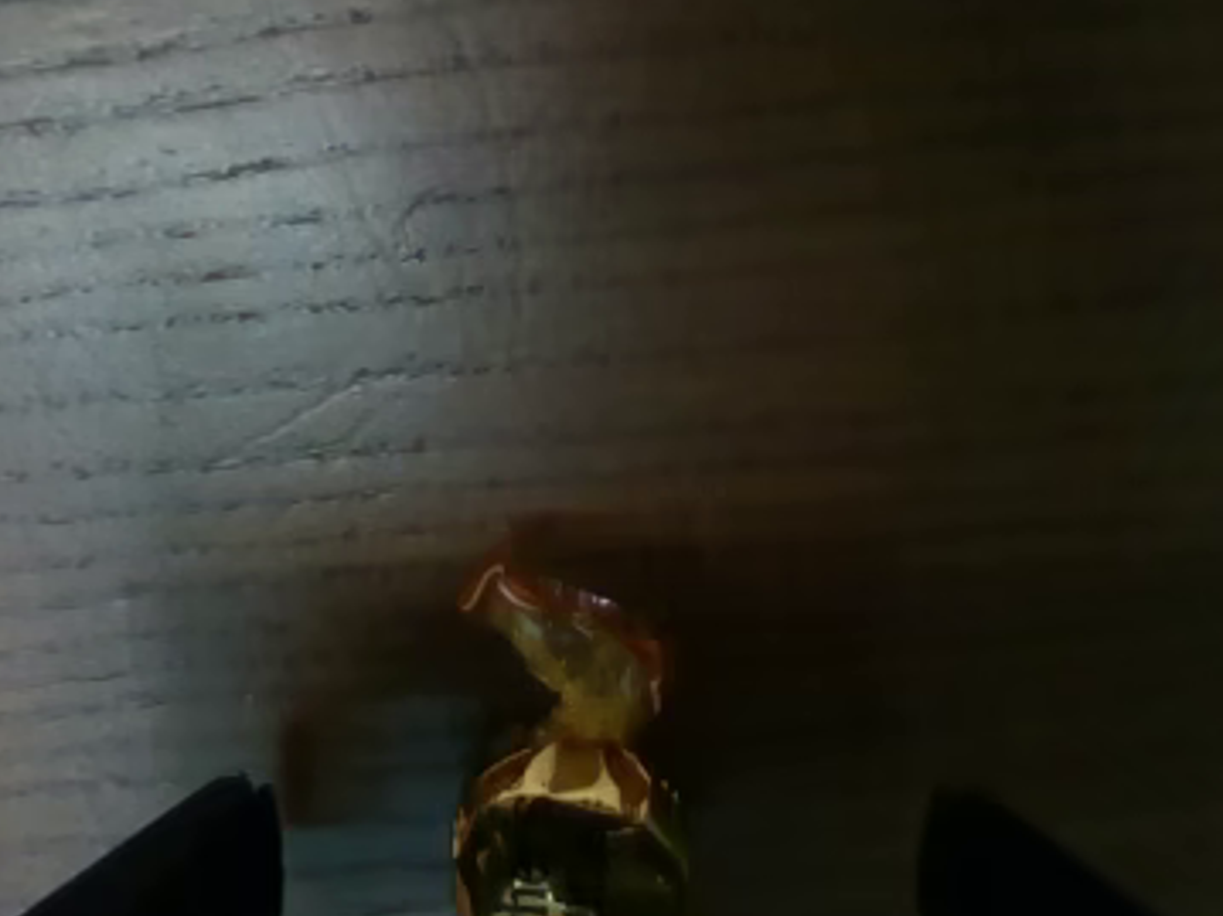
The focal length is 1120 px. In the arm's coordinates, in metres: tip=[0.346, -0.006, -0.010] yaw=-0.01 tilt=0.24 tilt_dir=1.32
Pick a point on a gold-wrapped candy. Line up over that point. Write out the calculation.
Gold-wrapped candy: at (570, 859)
Spot straight below the gripper: (617, 788)
Gap right in the picture ≈ -0.004 m
Gap up in the picture ≈ 0.001 m
Picture right, in the arm's axes = (cos(yaw), sin(yaw)) = (cos(-0.01), sin(-0.01)) = (1.000, -0.010)
Picture up, in the arm's axes = (-sin(yaw), cos(yaw)) = (0.010, 1.000)
Move = gap right × picture right + gap up × picture up = -0.004 × (1.000, -0.010) + 0.001 × (0.010, 1.000) = (-0.004, 0.001) m
New position = tip + move = (0.346, -0.006) + (-0.004, 0.001) = (0.342, -0.005) m
Distance to move = √((-0.004)² + 0.001²) = 0.004 m
Lined up to begin with (within 0.02 m)? 0.004 < 0.02, so yes
